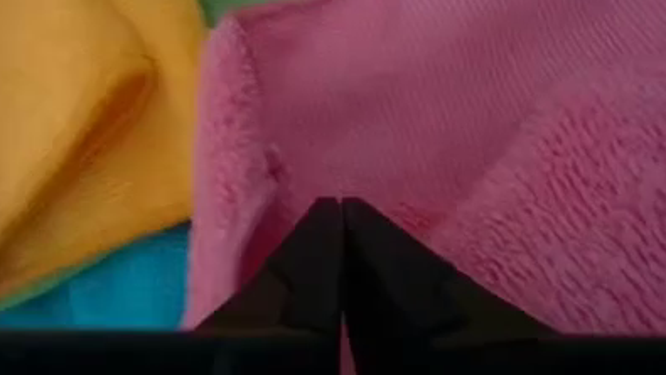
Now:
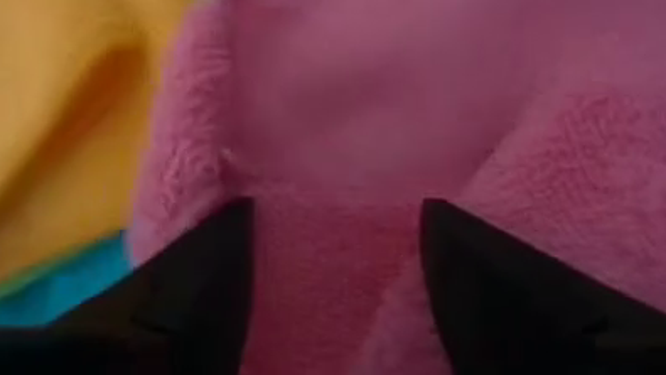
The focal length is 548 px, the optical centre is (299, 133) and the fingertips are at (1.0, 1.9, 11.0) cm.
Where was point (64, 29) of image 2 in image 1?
[86, 54]
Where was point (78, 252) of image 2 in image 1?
[96, 258]
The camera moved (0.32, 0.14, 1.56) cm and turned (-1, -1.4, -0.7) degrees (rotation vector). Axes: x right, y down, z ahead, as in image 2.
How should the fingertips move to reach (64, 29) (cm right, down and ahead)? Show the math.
Same point in image 1: (86, 54)
Lens distortion: small
Corrected for the turn = (86, 54) rotated by (1, 1.4, 0.7) degrees = (102, 42)
Disparity in x = 102 - 64 = 38 px
Pixels from centre = 102 - 299 = -197 px
Depth = (focal length * move right - pixels from centre * move ahead) / disparity = (548 * 0.32 - (-197) * 1.56) / 38 = (175.36 - (-307.32)) / 38 = 482.68 / 38 = 12.7 cm
Right of the camera = (x - centre x) * depth / focal length = (64 - 299) * 12.7 / 548 = -5.4 cm
Down from the camera = (y - centre y) * depth / focal length = (29 - 133) * 12.7 / 548 = -2.4 cm
From the fingertips = (right, down, depth) - fingertips = (-5.4, -2.4, 12.7) - (1.0, 1.9, 11.0) = (-6.4, -4.3, 1.7) cm
Between the fingers? no
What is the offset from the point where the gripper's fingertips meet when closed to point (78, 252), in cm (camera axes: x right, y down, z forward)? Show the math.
Same point in image 1: (96, 258)
Lens distortion: small
Corrected for the turn = (96, 258) rotated by (1, 1.4, 0.7) degrees = (110, 245)
Disparity in x = 110 - 78 = 32 px
Pixels from centre = 110 - 299 = -189 px
Depth = (focal length * move right - pixels from centre * move ahead) / disparity = (548 * 0.32 - (-189) * 1.56) / 32 = (175.36 - (-294.84)) / 32 = 470.2 / 32 = 14.7 cm
Right of the camera = (x - centre x) * depth / focal length = (78 - 299) * 14.7 / 548 = -5.9 cm
Down from the camera = (y - centre y) * depth / focal length = (252 - 133) * 14.7 / 548 = 3.2 cm
From the fingertips = (right, down, depth) - fingertips = (-5.9, 3.2, 14.7) - (1.0, 1.9, 11.0) = (-6.9, 1.3, 3.7) cm
Between the fingers? no
